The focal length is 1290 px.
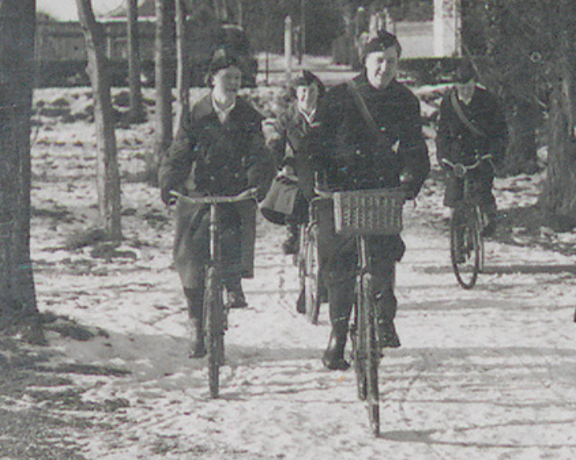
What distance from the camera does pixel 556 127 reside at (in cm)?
1643

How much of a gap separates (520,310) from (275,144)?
2.65 metres

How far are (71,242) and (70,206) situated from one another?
167 inches

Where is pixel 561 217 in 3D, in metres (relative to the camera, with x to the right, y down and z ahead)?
(3.36, -0.16, 15.69)

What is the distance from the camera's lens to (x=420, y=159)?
22.9 feet

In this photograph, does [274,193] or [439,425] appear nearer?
[439,425]

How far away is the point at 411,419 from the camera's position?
22.5 feet

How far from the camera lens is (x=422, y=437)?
6.49 metres

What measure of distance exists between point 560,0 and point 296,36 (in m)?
54.7

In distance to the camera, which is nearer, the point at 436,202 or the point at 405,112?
the point at 405,112

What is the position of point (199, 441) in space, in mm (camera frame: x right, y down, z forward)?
(-447, 1073, 6571)

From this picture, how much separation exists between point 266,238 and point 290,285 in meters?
3.76

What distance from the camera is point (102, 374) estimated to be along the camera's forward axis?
8264 mm

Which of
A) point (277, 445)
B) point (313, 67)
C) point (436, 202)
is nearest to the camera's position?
point (277, 445)

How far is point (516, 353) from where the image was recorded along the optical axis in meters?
8.53

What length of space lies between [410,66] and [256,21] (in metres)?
28.0

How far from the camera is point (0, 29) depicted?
8.92 m

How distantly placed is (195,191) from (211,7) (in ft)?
167

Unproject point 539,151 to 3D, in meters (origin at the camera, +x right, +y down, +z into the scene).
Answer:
(4.75, -1.48, 24.11)

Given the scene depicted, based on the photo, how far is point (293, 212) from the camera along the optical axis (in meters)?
8.64

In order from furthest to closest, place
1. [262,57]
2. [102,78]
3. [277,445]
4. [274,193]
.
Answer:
[262,57] → [102,78] → [274,193] → [277,445]

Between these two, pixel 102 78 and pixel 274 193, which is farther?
pixel 102 78

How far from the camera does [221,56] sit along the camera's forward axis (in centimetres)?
778
